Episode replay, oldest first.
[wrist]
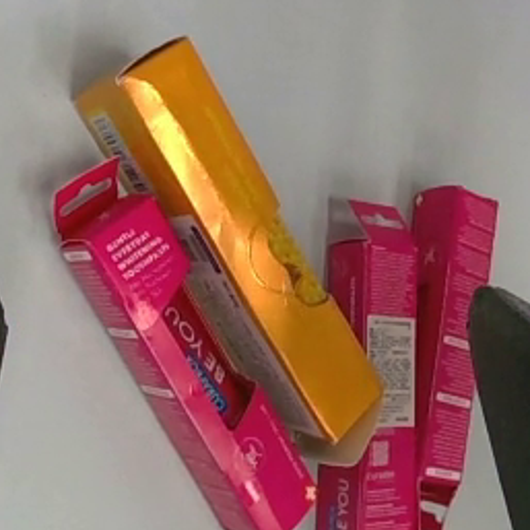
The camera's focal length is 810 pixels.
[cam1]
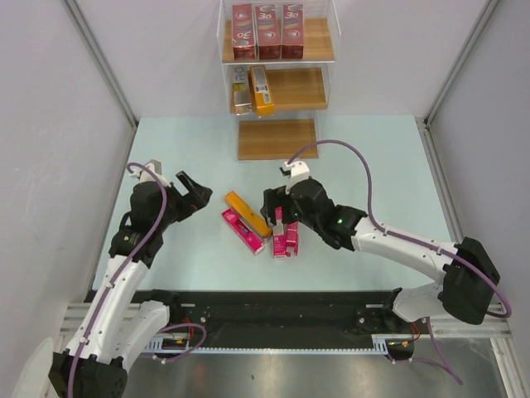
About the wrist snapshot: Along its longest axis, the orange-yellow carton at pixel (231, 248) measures 203 millimeters.
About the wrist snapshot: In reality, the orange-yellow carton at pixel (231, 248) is 54 millimeters wide.
